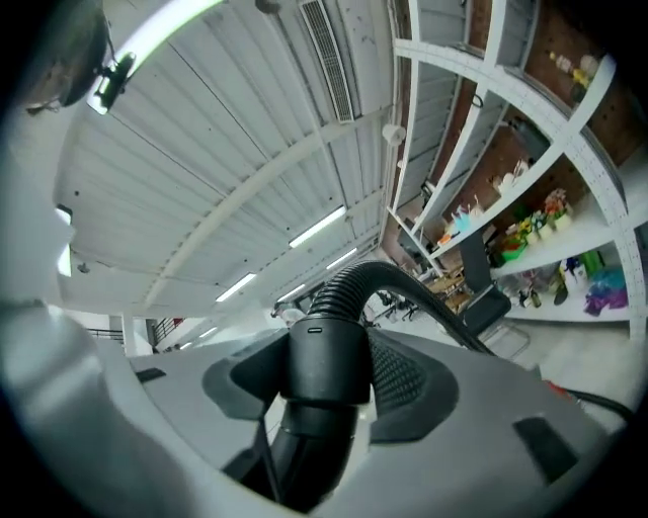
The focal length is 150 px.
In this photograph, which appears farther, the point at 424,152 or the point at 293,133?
the point at 293,133

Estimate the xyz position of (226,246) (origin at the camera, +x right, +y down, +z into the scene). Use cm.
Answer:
(-180.2, -15.8, 248.7)

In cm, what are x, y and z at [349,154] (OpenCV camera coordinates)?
(39.0, -162.6, 218.5)

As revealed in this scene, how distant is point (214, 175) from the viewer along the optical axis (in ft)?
4.710

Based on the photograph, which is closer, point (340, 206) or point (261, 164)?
point (261, 164)

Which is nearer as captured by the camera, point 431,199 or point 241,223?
point 431,199

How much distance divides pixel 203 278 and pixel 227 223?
167.3 cm

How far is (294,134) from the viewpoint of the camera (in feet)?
5.015

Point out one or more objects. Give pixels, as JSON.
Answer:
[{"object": "hose cuff", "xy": [325, 348]}]

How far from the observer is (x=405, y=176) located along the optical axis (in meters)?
1.475

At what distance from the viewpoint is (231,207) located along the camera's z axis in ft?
5.680

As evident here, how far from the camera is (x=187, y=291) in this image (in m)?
2.792

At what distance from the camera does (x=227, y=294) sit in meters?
3.027

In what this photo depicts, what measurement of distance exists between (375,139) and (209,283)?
4507 mm

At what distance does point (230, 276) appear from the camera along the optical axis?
3320mm

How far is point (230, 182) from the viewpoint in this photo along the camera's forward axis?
1626mm

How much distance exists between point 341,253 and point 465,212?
4392mm

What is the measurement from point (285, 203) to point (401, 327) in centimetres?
368.3
